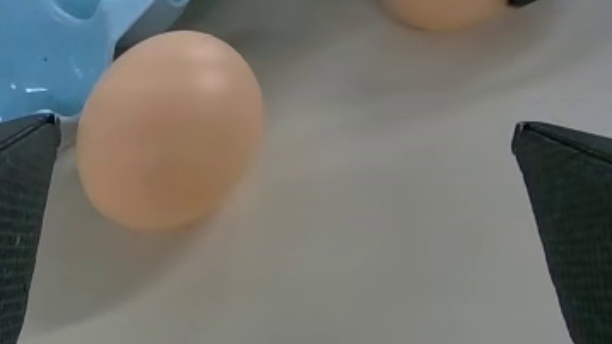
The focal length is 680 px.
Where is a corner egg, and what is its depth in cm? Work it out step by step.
Location: (170, 129)
Opposite edges: (102, 215), (234, 50)
Apparent size = √((234 - 102)² + (215 - 50)²) = 211 px
Physical size ≈ 4.8 cm
Distance from the camera = focal length · physical size / apparent size = 680 · 4.8 / 211 = 15.5 cm
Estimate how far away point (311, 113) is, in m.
0.191
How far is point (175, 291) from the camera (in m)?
0.153
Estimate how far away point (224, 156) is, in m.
0.154
